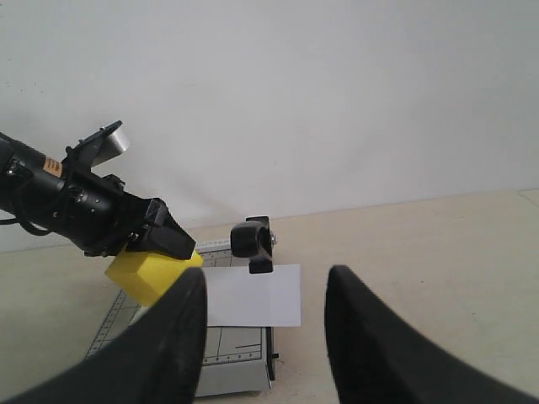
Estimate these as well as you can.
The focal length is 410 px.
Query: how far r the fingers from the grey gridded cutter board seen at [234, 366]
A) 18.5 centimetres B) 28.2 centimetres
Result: B)
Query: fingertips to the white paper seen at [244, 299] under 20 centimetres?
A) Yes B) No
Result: B)
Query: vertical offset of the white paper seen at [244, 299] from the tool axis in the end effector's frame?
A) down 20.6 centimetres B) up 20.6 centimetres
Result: A)
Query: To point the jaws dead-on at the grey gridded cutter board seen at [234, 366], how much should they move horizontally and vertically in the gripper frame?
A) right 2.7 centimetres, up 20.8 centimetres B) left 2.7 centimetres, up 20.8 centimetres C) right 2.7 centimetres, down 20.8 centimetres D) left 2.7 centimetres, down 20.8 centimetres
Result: D)
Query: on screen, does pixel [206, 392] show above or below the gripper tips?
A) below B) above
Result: A)
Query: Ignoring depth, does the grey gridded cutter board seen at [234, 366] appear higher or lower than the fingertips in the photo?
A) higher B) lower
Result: B)
